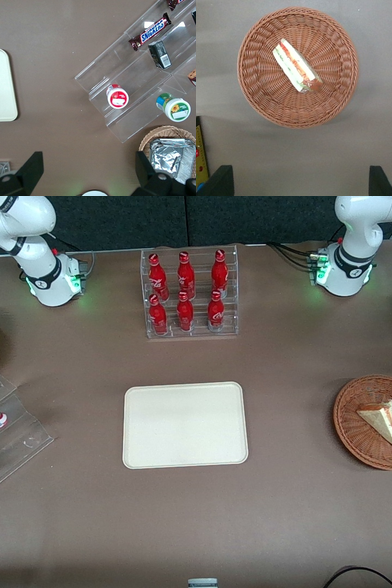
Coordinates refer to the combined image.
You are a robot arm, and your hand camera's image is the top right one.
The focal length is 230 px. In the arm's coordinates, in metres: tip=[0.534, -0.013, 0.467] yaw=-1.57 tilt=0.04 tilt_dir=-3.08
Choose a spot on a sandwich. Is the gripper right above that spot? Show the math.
Sandwich: at (296, 65)
Going straight down, the gripper lands at: (313, 86)
Error right in the image ~ -0.038 m
Error up in the image ~ 0.044 m
Image right, in the arm's axes = (cos(yaw), sin(yaw)) = (cos(-1.57), sin(-1.57)) = (0.001, -1.000)
Image up, in the arm's axes = (-sin(yaw), cos(yaw)) = (1.000, 0.001)
Move = error right * image right + error up * image up = -0.038 * (0.001, -1.000) + 0.044 * (1.000, 0.001) = (0.044, 0.038) m
New position = tip + move = (0.534, -0.013) + (0.044, 0.038) = (0.578, 0.025) m
Length of the move = sqrt(0.044**2 + 0.038**2) = 0.058 m
Lined up (within 0.02 m)? 0.058 >= 0.02, so no
